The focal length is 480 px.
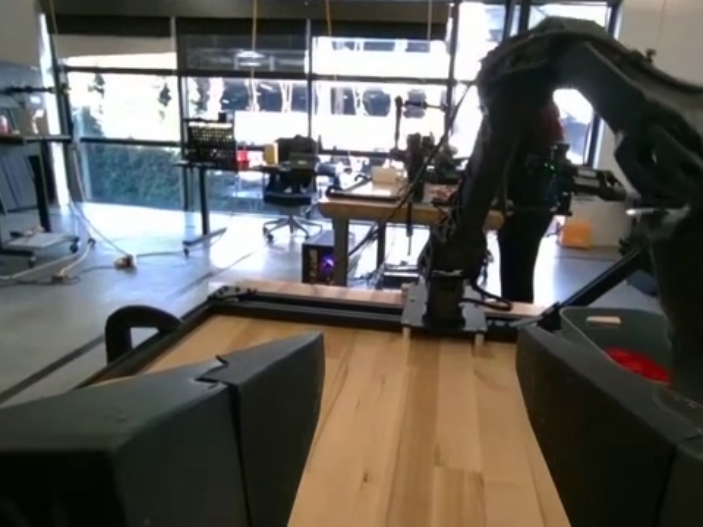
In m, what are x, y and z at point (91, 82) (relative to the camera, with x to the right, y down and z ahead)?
(-2.546, -1.776, 4.776)

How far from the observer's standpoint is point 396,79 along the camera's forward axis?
4345 millimetres

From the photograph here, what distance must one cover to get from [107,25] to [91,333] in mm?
3507

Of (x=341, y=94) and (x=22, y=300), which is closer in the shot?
(x=22, y=300)

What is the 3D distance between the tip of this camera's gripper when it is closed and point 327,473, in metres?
0.348

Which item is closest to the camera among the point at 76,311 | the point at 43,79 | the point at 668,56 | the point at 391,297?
the point at 391,297

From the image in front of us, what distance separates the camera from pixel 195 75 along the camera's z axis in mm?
4634

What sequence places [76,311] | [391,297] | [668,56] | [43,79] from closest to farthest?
[391,297] < [76,311] < [668,56] < [43,79]

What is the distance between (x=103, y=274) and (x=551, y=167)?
10.494 ft

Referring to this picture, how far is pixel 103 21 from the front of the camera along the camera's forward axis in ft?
15.363

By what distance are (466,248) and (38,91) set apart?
191.53 inches

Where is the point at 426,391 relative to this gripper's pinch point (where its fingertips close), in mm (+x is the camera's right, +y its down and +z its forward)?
(73, 130, 443)

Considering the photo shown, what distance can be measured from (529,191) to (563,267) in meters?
1.955

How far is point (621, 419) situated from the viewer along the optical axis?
66 mm

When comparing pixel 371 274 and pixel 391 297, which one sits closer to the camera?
pixel 391 297

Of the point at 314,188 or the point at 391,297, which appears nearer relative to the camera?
the point at 391,297

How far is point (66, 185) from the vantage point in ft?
15.668

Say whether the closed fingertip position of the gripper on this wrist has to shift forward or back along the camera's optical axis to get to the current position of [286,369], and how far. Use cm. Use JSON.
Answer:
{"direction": "back", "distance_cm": 2.6}

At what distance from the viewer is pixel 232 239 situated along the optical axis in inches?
184.17

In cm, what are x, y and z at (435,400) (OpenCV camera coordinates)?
(9.6, 15.6, 53.4)

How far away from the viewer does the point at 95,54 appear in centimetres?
474.8

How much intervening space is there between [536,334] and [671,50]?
5.127 metres

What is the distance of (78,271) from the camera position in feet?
11.970

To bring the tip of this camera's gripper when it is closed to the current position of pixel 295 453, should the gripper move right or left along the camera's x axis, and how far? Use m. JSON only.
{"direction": "left", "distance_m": 0.026}

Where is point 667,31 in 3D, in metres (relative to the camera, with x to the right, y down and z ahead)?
(2.755, -2.027, 3.969)

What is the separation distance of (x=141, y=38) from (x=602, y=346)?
17.095ft

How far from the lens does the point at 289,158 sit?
396.3 cm
